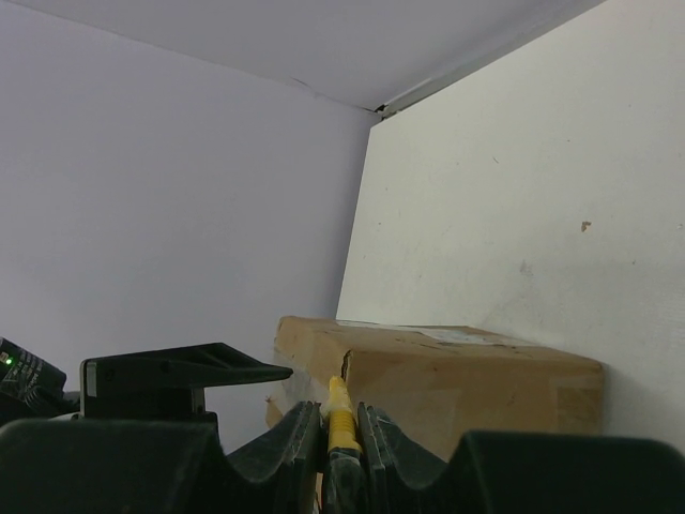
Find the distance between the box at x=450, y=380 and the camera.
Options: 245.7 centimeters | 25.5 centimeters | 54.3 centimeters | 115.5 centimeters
25.5 centimeters
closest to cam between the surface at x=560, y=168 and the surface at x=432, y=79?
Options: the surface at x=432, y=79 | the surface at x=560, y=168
the surface at x=560, y=168
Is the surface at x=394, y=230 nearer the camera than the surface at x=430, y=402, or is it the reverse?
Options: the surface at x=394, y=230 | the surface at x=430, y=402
the surface at x=430, y=402
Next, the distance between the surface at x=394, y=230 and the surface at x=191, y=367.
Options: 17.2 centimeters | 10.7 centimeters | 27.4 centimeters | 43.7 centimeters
43.7 centimeters
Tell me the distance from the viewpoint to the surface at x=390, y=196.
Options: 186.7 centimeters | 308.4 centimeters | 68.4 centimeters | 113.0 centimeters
68.4 centimeters
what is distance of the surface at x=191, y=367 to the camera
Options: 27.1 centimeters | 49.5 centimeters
27.1 centimeters
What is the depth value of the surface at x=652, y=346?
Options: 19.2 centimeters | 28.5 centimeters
28.5 centimeters
